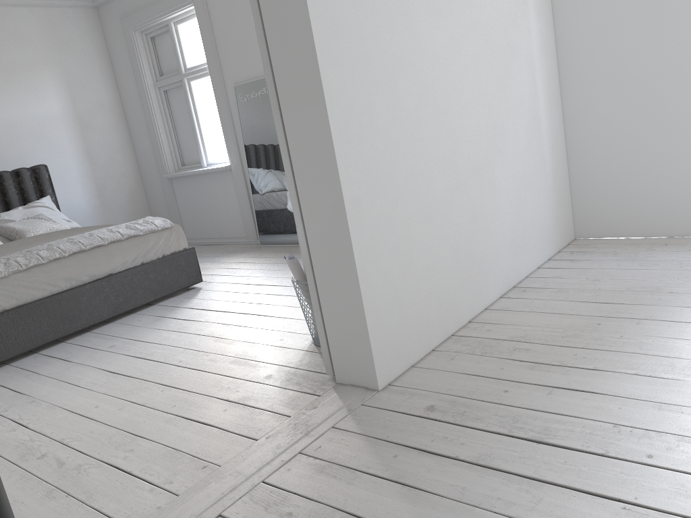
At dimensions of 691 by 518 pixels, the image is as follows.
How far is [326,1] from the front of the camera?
2119 millimetres

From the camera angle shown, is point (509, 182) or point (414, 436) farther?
point (509, 182)

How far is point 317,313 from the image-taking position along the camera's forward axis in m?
2.48

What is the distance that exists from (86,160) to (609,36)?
5350 mm

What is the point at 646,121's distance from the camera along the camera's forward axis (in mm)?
3565

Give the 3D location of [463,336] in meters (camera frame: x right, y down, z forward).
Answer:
(0.54, 0.37, 2.76)

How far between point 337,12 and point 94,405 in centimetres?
202

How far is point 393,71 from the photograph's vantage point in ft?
7.97

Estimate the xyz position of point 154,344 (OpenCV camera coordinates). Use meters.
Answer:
(-1.10, 0.51, 3.47)

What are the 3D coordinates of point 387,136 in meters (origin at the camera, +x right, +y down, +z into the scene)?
(0.17, -0.48, 2.40)

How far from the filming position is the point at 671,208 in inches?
142

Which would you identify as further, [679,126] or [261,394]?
[679,126]

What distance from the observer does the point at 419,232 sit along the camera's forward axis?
8.47 feet

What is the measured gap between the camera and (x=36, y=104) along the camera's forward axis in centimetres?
616

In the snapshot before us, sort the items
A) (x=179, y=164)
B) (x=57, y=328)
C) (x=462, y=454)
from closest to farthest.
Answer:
(x=462, y=454)
(x=57, y=328)
(x=179, y=164)

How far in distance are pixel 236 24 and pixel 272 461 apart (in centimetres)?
446

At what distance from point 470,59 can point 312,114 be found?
113cm

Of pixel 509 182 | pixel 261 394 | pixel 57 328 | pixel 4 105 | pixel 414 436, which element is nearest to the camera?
pixel 414 436

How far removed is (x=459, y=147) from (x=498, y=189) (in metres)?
0.44

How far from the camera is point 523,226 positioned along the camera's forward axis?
3400 millimetres

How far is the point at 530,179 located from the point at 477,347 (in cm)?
131

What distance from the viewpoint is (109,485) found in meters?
2.05

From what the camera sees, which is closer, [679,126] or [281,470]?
[281,470]
